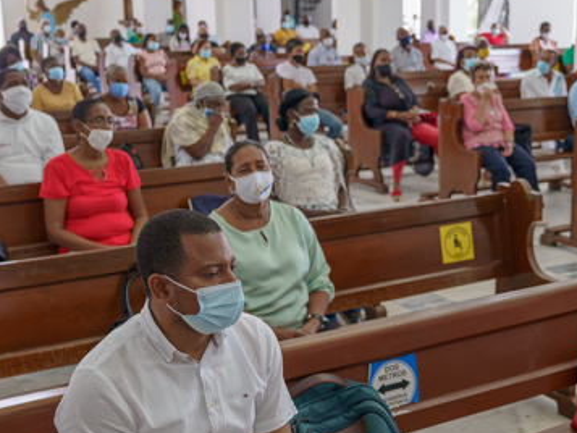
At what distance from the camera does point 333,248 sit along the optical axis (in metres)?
3.78

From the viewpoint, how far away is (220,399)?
6.55ft

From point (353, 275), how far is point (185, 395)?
1931 millimetres

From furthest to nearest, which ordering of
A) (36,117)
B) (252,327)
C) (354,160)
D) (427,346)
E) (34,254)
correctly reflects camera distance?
1. (354,160)
2. (36,117)
3. (34,254)
4. (427,346)
5. (252,327)

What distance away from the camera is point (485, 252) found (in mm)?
4013

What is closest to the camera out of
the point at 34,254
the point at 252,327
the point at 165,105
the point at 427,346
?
the point at 252,327

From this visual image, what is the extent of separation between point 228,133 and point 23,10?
1615 centimetres

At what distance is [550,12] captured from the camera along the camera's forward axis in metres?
18.6

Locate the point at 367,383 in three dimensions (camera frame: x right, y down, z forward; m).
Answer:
(0.22, 0.45, 2.58)

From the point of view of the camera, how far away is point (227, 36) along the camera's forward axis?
15.0 m

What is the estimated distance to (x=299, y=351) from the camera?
240 centimetres

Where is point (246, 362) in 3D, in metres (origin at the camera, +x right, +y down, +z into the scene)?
(-0.09, 0.31, 2.03)

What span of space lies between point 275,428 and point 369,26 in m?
9.80

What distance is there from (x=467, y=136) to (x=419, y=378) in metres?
4.61

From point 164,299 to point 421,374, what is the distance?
0.96 meters

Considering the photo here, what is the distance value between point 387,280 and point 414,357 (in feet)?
4.23

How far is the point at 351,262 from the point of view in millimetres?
3807

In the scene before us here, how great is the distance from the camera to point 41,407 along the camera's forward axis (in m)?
2.12

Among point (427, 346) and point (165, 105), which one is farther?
point (165, 105)

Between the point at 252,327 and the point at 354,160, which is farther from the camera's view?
the point at 354,160

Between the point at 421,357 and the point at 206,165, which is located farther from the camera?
the point at 206,165

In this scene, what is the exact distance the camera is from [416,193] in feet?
27.2

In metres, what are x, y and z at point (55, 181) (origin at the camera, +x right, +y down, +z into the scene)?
(-1.03, -0.15, 4.42)
